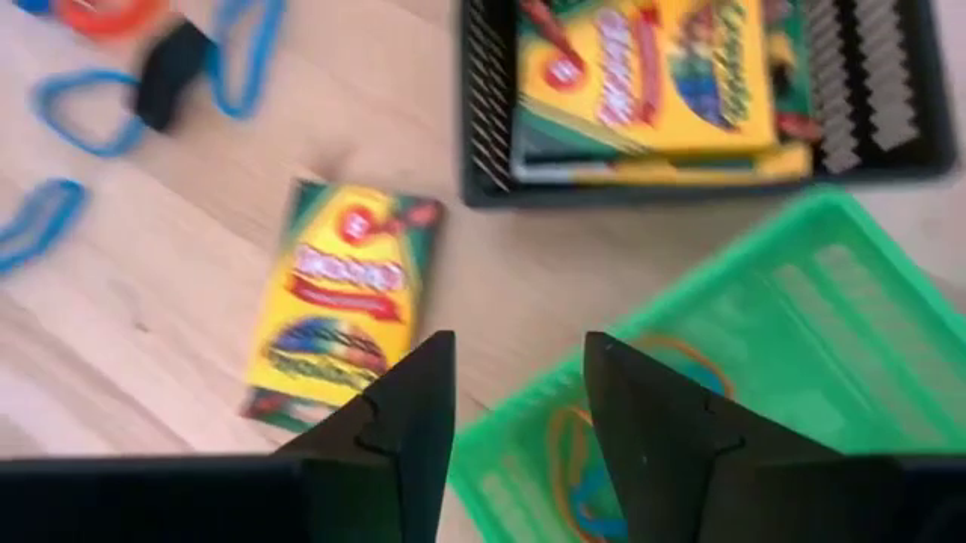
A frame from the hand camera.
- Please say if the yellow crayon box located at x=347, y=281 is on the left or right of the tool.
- Left.
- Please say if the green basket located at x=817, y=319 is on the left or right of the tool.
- Right.
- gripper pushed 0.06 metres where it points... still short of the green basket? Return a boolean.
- True
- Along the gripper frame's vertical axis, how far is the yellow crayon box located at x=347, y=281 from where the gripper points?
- Down: 0.026 metres.
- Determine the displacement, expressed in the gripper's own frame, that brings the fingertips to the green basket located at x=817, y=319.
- Right: 0.123 metres, down: 0.031 metres, forward: 0.079 metres.
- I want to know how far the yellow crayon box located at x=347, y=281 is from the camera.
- About 0.218 metres.
